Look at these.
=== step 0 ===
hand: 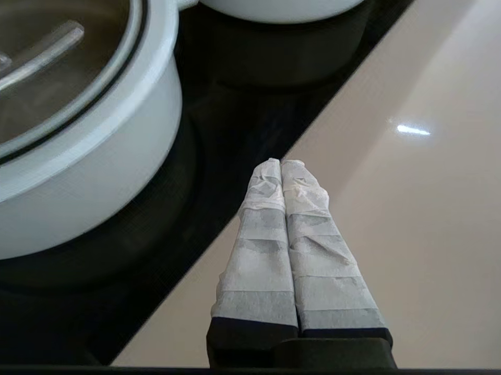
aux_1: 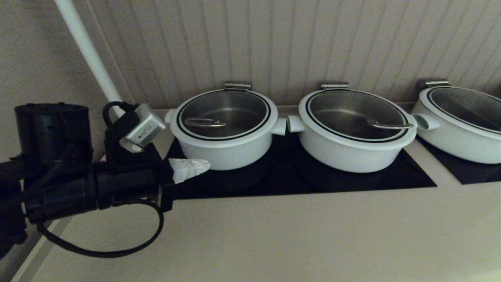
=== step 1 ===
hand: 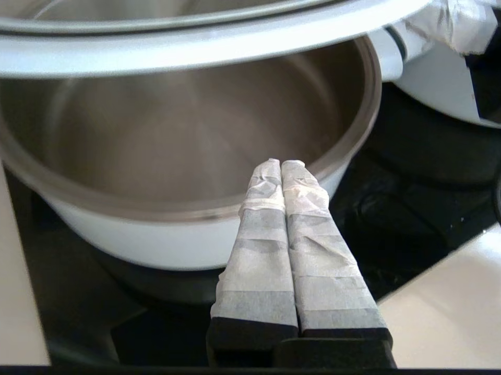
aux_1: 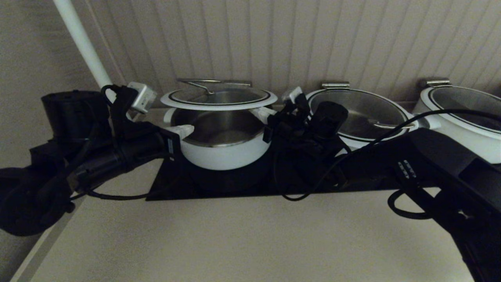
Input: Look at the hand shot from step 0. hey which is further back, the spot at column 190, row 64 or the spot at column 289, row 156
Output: spot at column 190, row 64
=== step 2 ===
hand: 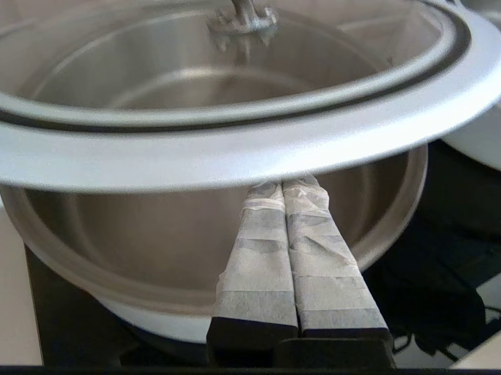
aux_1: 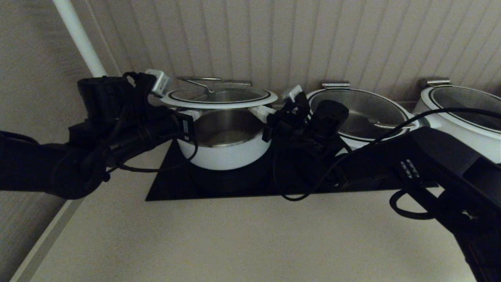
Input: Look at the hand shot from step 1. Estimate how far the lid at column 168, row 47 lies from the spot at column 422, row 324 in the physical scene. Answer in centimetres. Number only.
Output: 29.9
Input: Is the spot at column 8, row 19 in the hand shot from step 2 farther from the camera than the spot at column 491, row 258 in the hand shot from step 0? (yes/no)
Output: yes
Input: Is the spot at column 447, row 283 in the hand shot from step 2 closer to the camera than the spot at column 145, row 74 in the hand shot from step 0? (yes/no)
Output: no
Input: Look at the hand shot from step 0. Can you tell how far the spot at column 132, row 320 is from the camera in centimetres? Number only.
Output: 29.2
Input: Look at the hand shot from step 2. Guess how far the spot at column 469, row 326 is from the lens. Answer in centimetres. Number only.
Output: 29.0
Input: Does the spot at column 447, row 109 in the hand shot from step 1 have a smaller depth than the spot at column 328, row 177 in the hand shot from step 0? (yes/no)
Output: no
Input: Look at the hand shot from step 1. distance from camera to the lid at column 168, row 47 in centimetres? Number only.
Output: 13.6
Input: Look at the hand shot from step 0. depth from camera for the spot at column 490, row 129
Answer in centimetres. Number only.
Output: 37.9
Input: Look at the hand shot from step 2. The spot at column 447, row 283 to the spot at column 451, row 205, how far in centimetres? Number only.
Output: 9.4
